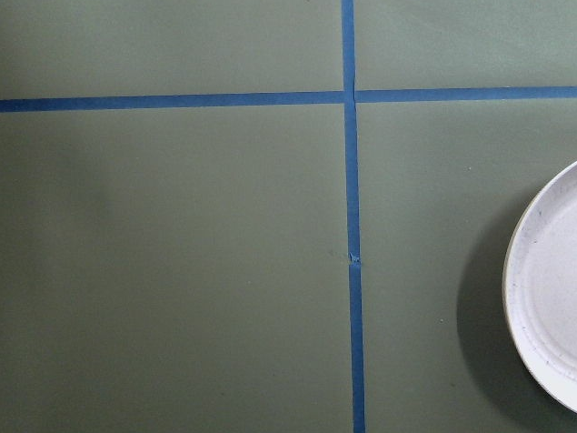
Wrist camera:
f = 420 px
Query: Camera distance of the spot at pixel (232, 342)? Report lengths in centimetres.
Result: 35.0 cm
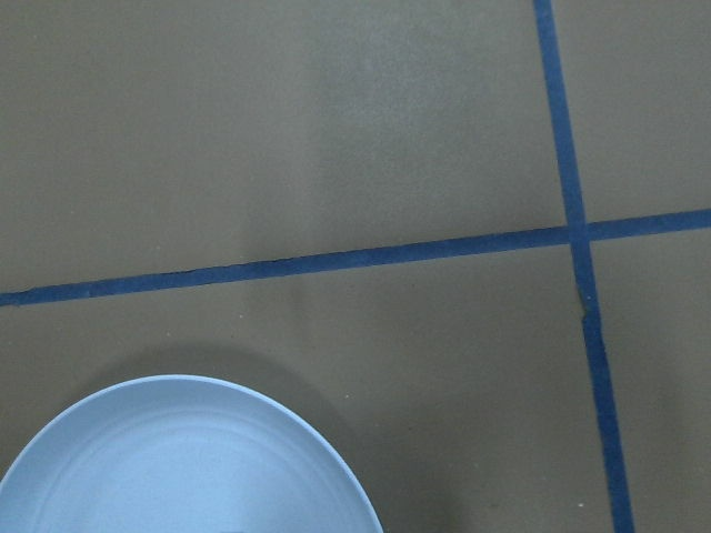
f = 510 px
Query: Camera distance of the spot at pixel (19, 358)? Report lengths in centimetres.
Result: 31.8 cm
